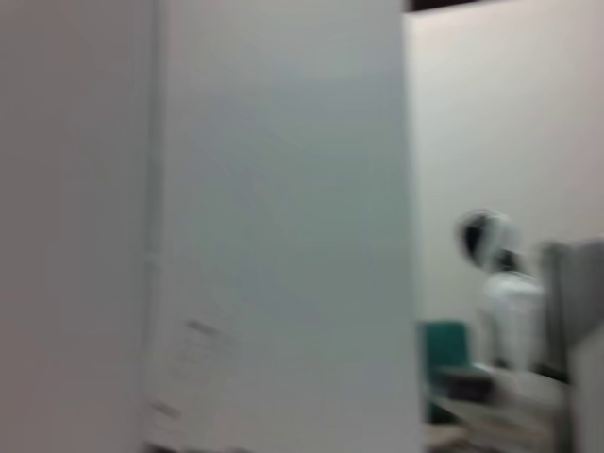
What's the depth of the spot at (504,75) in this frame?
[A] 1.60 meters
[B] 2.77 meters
B
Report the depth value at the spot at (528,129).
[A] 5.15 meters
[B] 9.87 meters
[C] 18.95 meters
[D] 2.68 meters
D
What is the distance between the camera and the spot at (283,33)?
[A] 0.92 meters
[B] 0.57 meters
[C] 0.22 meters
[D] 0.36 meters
A
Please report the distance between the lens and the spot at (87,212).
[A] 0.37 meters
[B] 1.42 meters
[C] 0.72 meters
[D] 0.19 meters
C
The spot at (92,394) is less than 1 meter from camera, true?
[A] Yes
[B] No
A
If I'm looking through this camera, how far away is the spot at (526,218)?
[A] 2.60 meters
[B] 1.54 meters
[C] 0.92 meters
A
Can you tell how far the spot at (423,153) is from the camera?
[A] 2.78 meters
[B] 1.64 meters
A
